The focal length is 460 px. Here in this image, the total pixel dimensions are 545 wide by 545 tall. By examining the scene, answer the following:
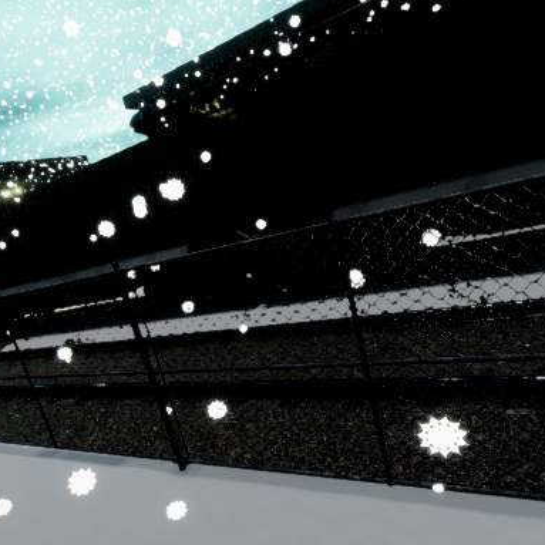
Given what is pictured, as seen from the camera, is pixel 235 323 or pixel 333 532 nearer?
pixel 333 532

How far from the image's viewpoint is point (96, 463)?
16.3 ft

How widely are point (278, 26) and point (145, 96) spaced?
9342mm

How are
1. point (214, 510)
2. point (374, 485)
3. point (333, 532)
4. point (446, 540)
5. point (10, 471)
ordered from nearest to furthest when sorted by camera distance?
point (446, 540)
point (333, 532)
point (374, 485)
point (214, 510)
point (10, 471)

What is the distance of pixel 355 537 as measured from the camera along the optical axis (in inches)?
129

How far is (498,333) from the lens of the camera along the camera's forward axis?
227 inches

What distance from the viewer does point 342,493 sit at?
3648 millimetres

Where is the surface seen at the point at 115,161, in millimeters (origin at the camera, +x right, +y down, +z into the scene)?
(-3714, -2537, 10515)

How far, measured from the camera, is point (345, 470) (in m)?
3.88

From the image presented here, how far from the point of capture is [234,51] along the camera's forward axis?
26364 mm

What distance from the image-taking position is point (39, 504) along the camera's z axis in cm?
430

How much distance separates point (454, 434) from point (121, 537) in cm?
329

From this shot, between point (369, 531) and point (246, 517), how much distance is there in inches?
40.5

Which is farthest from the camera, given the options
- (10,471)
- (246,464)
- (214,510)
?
(10,471)

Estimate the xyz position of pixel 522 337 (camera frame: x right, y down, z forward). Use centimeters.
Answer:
(276, 78, 551)

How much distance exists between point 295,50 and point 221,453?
77.9ft

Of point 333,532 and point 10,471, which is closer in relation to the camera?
point 333,532

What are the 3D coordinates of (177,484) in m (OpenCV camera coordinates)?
(-0.97, 2.13, 4.27)

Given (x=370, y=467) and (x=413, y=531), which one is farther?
(x=370, y=467)

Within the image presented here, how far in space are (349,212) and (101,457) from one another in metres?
5.79

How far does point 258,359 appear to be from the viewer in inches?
267

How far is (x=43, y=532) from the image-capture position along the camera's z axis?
386cm

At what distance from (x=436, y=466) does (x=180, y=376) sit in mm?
4352
